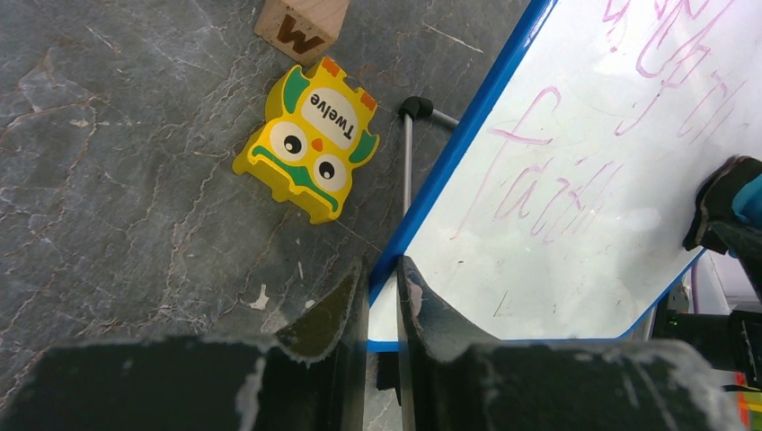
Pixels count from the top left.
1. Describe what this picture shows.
A dark gripper is at the edge of a blue-framed whiteboard with faint pink writing, near a yellow owl toy and a wooden block on a grey, cracked-looking surface.
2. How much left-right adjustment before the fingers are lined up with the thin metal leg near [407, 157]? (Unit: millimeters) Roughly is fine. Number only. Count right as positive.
+15
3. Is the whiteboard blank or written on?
Written on
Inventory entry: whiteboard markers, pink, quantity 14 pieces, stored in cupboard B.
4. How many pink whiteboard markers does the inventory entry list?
14 pieces
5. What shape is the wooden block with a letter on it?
The wooden block is shaped like a cube.
